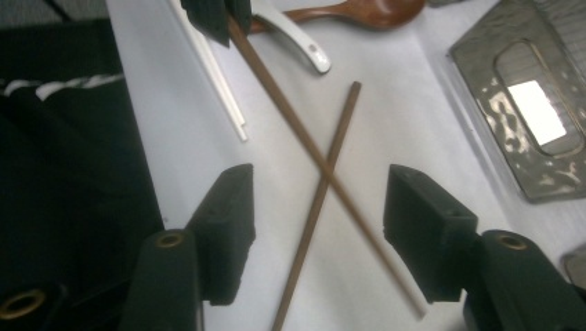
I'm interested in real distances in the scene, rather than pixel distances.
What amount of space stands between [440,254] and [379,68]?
21.0cm

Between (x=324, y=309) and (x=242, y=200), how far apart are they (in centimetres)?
14.4

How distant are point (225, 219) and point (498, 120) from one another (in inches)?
9.87

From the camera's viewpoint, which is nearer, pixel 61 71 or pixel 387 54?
pixel 387 54

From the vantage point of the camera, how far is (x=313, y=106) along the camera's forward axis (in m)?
0.23

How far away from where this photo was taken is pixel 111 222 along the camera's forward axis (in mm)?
231

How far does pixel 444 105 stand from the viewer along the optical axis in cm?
25.1

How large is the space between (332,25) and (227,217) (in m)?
0.23

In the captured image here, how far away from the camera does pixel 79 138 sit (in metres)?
0.23

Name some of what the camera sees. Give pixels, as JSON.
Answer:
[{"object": "wooden spoon", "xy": [360, 13]}]

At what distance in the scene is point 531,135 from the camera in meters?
0.22

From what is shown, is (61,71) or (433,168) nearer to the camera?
(433,168)

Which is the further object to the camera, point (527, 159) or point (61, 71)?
point (61, 71)

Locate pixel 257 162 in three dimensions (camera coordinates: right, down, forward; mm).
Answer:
(-25, -2, 213)

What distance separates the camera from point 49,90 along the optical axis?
24.7 centimetres

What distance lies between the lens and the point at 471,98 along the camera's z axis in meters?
0.26

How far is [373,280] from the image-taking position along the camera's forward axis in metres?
0.21

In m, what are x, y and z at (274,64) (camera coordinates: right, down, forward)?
(-0.014, -0.079, 0.235)
